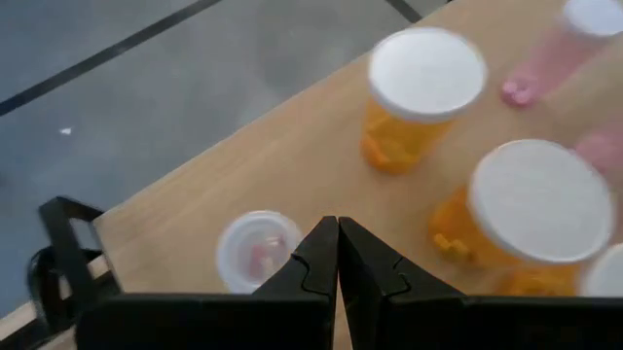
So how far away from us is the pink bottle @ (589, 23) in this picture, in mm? 140
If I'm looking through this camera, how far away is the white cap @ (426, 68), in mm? 124
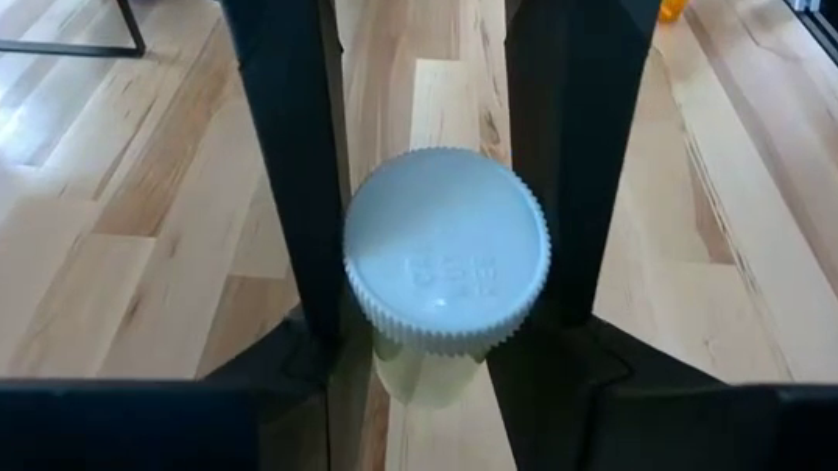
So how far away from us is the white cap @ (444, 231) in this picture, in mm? 69
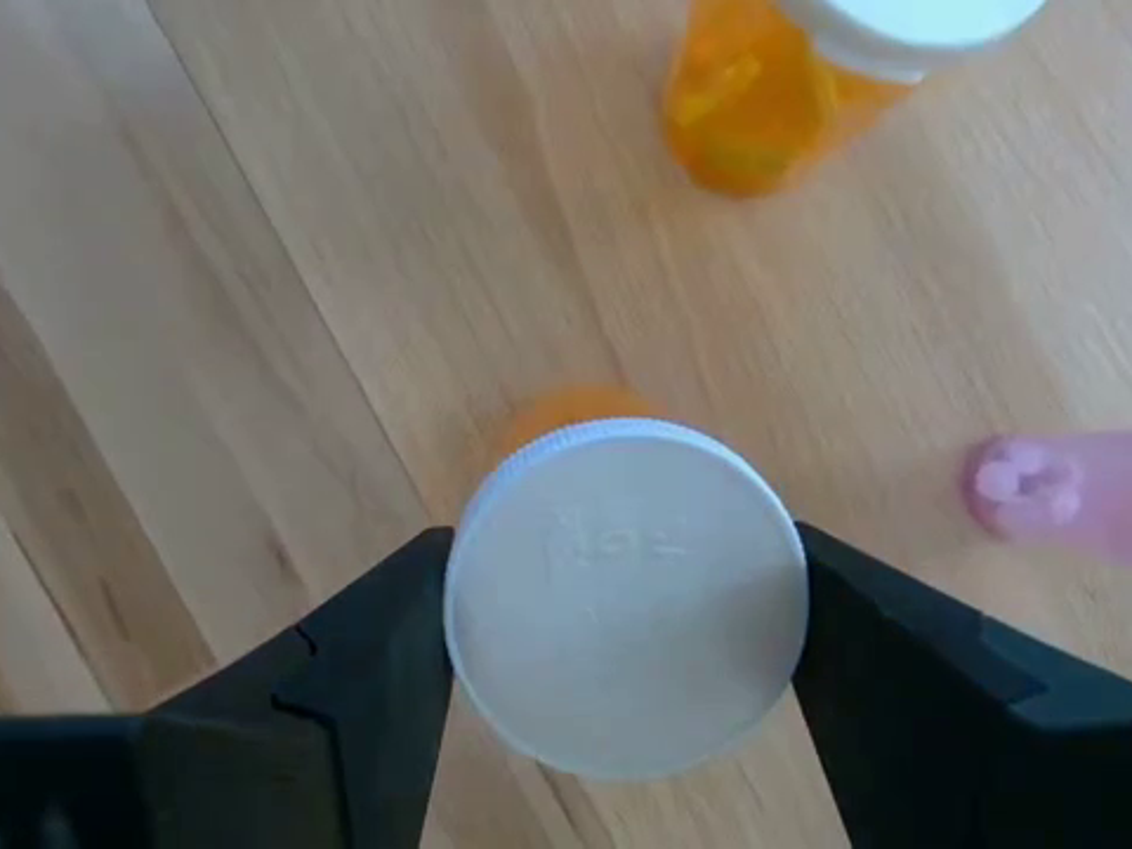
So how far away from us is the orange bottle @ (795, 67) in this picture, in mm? 109
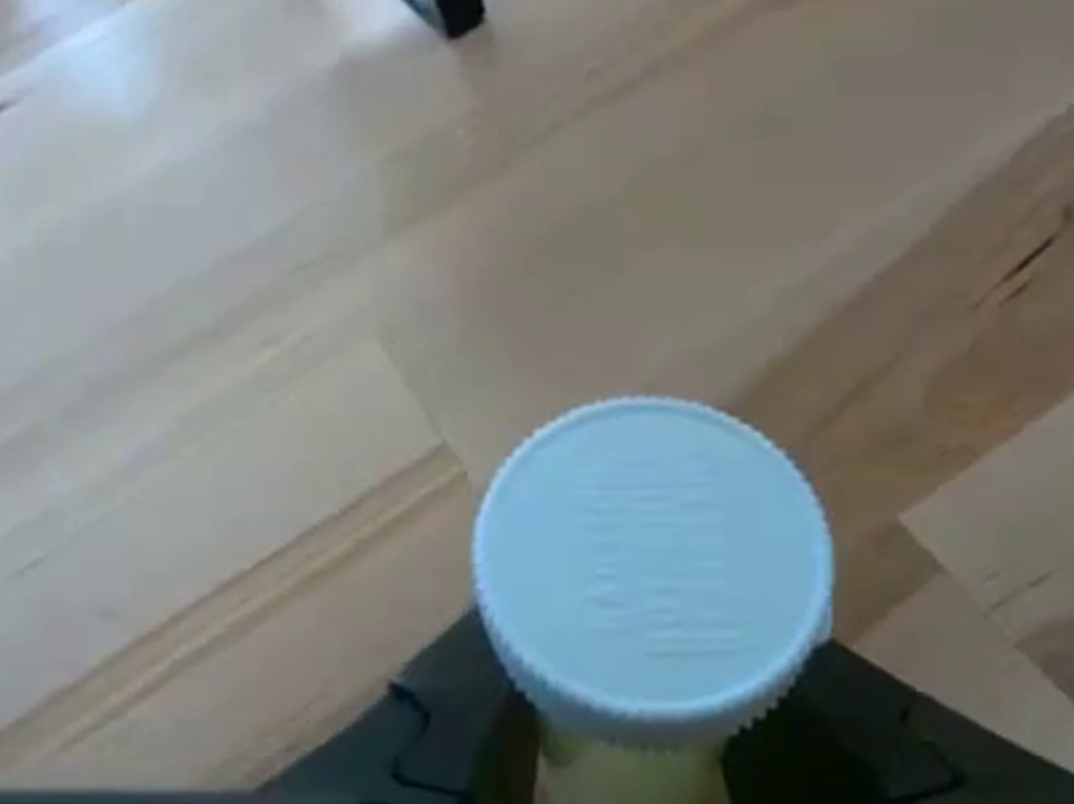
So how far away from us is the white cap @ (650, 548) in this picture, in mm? 70
